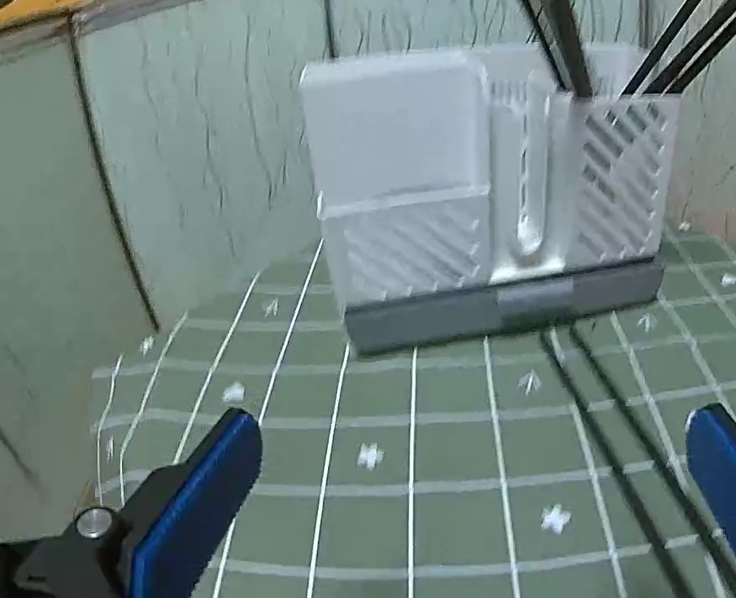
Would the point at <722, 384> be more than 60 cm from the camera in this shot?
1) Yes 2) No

2

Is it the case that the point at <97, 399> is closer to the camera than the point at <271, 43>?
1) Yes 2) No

1

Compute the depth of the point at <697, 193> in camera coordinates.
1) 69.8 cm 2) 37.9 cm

1

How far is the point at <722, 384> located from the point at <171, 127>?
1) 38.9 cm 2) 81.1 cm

2

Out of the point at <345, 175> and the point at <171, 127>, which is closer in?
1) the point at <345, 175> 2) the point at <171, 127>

1

